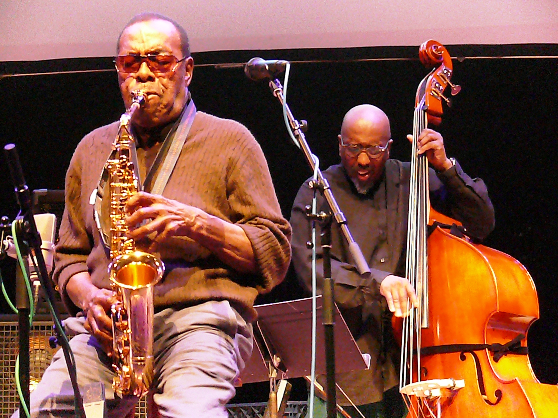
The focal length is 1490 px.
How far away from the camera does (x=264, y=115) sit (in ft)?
29.4

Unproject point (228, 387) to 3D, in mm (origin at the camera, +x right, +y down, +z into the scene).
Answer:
(-138, 492, 4102)

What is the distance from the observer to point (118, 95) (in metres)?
8.91

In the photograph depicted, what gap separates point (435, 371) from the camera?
19.2 ft

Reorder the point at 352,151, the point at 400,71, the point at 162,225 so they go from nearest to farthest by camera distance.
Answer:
the point at 162,225
the point at 352,151
the point at 400,71

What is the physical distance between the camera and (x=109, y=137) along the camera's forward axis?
5.00 meters

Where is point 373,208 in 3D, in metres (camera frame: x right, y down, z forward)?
(0.46, 0.00, 7.25)

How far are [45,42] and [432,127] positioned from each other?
7.53 ft

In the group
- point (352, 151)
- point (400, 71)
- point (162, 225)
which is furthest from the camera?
point (400, 71)

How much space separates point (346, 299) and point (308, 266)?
287 mm

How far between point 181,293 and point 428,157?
2.69 meters

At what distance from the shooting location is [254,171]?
475 centimetres

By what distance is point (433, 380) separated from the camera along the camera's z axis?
554 centimetres

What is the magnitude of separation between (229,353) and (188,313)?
0.21 metres

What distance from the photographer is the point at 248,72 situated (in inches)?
204

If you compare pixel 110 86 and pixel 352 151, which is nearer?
pixel 352 151

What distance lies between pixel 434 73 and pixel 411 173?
1.87 ft

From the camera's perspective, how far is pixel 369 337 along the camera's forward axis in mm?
6672

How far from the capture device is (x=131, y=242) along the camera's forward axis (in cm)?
437

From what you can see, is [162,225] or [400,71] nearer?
[162,225]

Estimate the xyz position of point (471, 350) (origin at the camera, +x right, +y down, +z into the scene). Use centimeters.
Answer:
(75, 55, 582)

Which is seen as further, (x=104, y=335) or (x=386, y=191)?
(x=386, y=191)

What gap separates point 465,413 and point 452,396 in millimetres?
105
